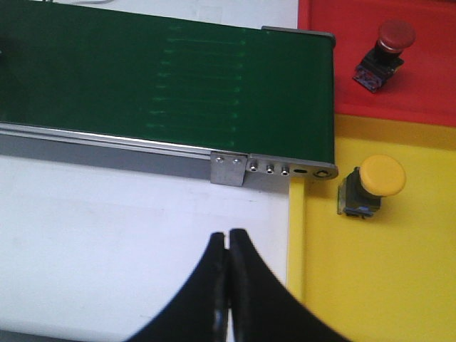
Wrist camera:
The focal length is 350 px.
Question: If the wrist turned the camera away from the red tray located at (420, 94), would it be turning left or right?
Answer: left

Question: Swinging the camera right or left would put the red button located at (396, 33) closer to the centre of view. Which is it?
Answer: right

Question: If you stood where the camera is, facing the same way, which way, left or right, would you turn your head to look straight at the yellow tray located at (375, 276)?
Answer: right

Question: If the photo were flipped vertically, which side would the red tray located at (420, 94) be on, right or left?
Answer: right

Question: Turning the photo upside down by flipping it top to bottom, on which side would the yellow tray located at (375, 276) appear, left or right?
Answer: right

